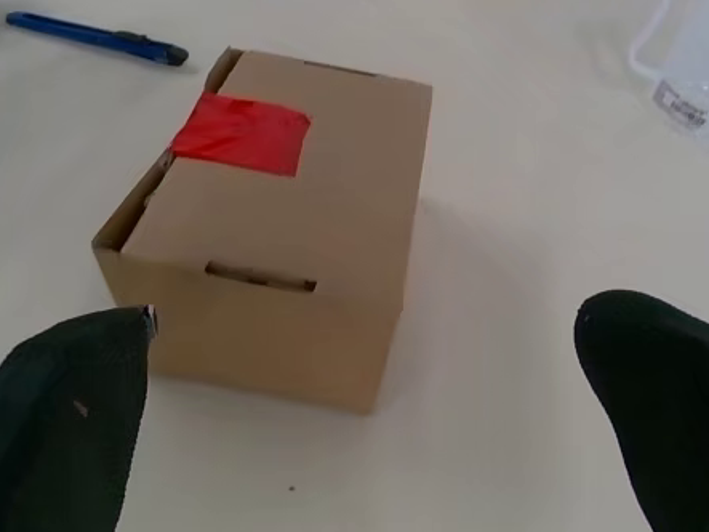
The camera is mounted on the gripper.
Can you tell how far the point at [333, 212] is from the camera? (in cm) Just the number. 20.6
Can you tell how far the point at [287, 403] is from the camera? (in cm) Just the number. 23.0
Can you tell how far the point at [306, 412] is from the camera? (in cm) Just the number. 22.9
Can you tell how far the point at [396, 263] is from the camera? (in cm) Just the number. 19.6
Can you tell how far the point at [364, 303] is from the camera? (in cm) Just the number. 18.4
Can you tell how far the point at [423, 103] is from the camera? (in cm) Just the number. 25.8
